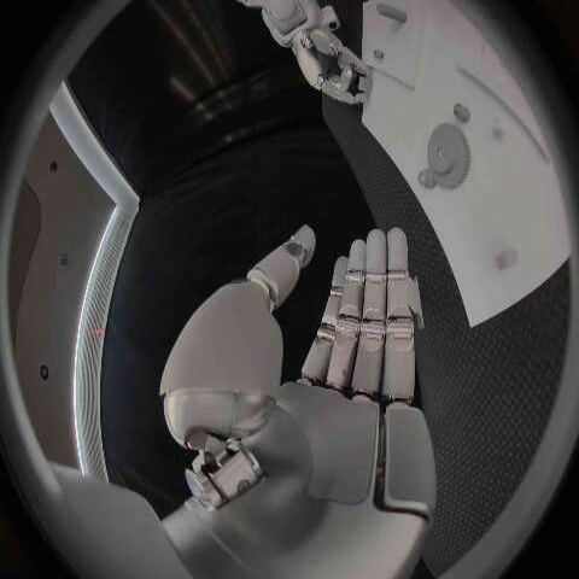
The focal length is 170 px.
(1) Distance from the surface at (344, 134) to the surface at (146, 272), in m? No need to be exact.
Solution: 1.24
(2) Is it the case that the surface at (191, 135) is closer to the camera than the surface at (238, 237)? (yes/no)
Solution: no
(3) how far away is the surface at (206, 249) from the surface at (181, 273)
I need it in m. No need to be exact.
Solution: 0.18
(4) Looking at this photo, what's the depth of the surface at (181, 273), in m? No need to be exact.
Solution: 0.77
